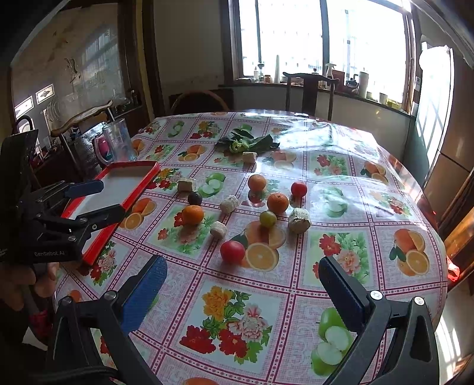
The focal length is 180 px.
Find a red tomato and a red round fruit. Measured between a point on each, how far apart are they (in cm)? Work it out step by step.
Red tomato: at (233, 250), depth ~ 22.8 cm
Red round fruit: at (298, 187), depth ~ 32.5 cm
Offset in the image plane ~ 14.7 cm
Depth offset = 32.5 - 22.8 = 9.7 cm
Total distance = sqrt(offset in the image plane**2 + depth offset**2) = sqrt(14.7**2 + 9.7**2) = 17.6 cm
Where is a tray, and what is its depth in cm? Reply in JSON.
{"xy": [126, 179], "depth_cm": 42.1}
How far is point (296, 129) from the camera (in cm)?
52.3
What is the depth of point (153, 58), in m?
1.259
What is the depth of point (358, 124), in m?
1.269
